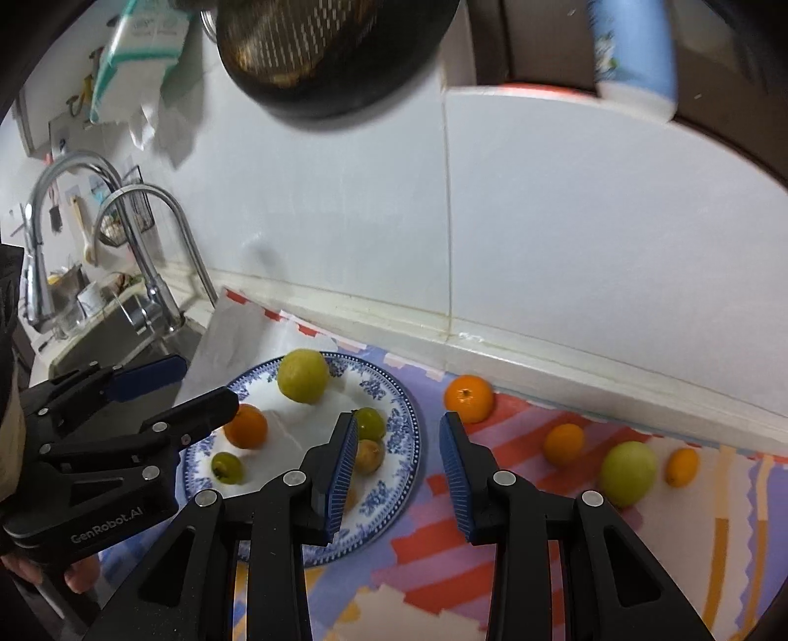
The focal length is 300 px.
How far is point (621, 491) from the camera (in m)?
0.153
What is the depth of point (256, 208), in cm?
30.0
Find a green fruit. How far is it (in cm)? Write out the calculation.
Pixel: (302, 379)
Endpoints: (293, 400), (312, 350)
Apparent span = √((312 - 293)² + (400 - 350)²) = 53 px
Actual span ≈ 4.8 cm
Distance = focal length × actual span / apparent span = 300 × 4.8 / 53 = 27.2 cm
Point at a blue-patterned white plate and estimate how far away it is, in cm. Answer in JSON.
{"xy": [359, 383], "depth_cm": 28.6}
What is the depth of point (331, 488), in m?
0.075
